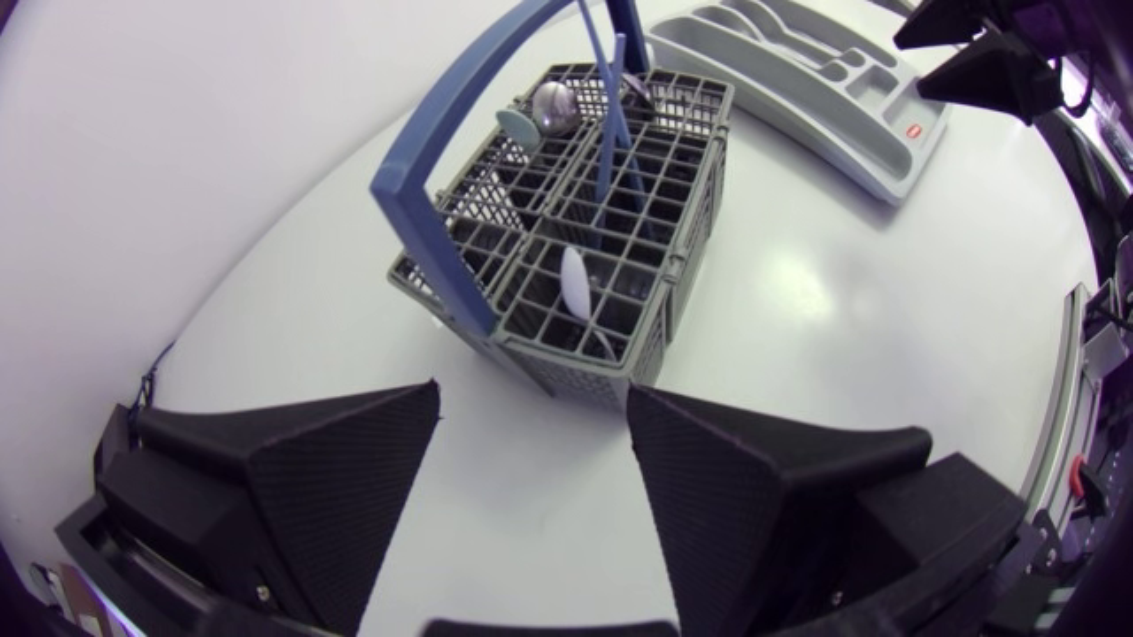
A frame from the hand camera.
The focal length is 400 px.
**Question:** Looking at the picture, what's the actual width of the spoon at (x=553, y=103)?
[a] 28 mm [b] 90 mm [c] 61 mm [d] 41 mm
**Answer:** [a] 28 mm

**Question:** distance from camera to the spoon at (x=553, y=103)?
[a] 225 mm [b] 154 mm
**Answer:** [a] 225 mm

